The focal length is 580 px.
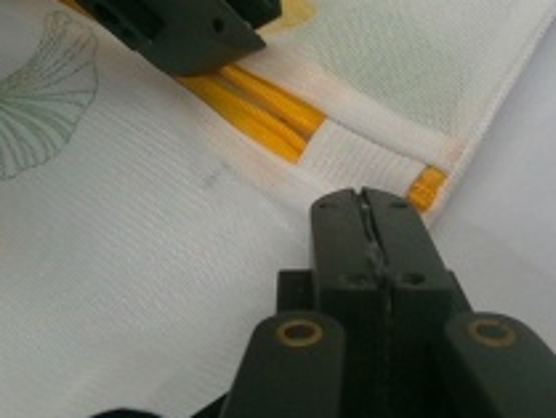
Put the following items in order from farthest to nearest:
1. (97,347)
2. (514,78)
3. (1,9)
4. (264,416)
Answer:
(1,9) > (514,78) > (97,347) > (264,416)

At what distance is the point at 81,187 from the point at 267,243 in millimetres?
53

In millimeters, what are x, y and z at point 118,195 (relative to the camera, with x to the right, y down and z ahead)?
(-33, -3, 121)

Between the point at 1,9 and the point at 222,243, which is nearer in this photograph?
the point at 222,243

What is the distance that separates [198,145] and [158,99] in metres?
0.03

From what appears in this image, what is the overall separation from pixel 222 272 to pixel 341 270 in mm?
33

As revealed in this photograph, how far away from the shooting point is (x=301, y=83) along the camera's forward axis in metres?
0.14

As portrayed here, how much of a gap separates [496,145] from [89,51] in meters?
0.10

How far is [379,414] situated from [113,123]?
0.324ft

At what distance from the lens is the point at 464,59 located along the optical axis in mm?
134

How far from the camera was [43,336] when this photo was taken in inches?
4.11

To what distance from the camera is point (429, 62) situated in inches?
5.34

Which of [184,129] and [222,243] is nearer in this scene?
[222,243]

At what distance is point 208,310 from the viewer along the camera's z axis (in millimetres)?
103

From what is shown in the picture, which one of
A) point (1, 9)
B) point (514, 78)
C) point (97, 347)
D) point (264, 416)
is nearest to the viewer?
point (264, 416)

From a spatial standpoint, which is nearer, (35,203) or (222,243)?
(222,243)

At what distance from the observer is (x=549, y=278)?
11.1 centimetres

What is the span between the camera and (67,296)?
10.7 centimetres

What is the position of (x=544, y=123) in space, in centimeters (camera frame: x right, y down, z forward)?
(5.9, -1.9, 12.5)

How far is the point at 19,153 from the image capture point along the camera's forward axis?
14.4 centimetres

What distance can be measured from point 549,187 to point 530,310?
2.7cm

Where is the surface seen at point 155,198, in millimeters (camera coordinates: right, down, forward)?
(-24, -2, 116)

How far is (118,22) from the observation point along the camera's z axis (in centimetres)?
11.9
